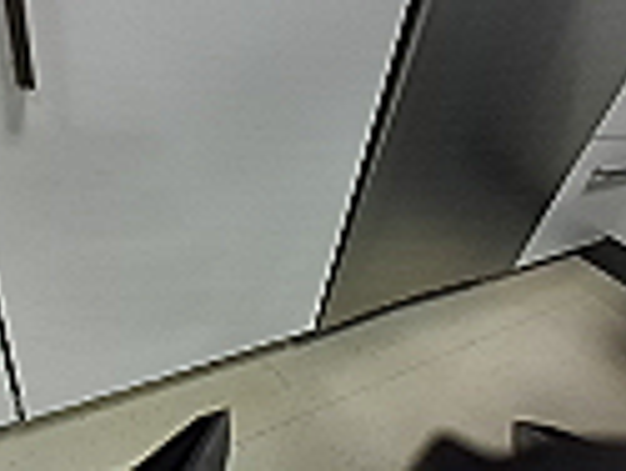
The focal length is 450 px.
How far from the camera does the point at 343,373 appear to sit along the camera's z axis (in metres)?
0.916

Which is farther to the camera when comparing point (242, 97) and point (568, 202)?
point (568, 202)

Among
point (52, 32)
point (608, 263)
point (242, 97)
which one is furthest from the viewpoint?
point (608, 263)

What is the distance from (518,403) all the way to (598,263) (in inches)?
31.56

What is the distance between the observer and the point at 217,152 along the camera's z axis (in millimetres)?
536

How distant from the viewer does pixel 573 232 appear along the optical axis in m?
1.311

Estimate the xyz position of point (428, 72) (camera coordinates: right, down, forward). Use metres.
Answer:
(0.154, -0.219, 0.616)

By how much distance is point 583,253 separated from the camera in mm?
1549

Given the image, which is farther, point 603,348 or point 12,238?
point 603,348

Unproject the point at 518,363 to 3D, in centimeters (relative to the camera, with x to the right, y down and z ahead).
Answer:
(46.4, 29.0, 104.9)

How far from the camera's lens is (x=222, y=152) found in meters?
0.539

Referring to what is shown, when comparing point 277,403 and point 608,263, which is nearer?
point 277,403

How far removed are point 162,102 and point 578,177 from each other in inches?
40.16

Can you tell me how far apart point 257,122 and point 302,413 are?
0.536 metres

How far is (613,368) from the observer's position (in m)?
1.103

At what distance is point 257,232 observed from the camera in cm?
64.1

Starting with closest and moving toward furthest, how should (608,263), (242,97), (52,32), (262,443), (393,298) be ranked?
(52,32) → (242,97) → (262,443) → (393,298) → (608,263)

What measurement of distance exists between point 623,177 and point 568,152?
39.9 centimetres

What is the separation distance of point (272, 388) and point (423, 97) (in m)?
0.569

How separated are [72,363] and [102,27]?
1.390 feet

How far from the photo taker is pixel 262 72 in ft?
1.671

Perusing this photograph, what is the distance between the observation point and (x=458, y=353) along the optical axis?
40.87 inches

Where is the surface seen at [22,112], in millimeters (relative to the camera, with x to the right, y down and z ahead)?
(-261, -110, 398)
